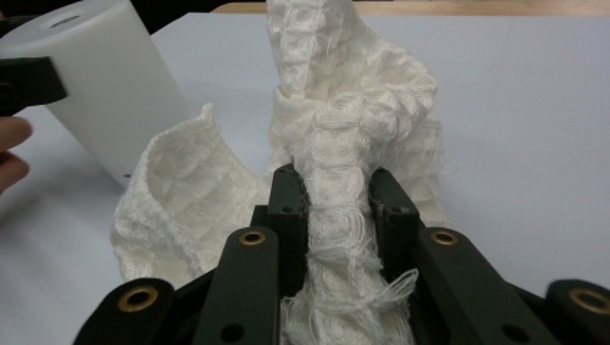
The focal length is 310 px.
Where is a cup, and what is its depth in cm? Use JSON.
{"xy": [99, 79], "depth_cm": 20.4}
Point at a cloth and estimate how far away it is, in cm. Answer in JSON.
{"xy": [360, 92], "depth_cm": 11.3}
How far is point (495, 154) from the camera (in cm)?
20.3
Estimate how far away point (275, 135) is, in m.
0.130
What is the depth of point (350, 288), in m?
0.075
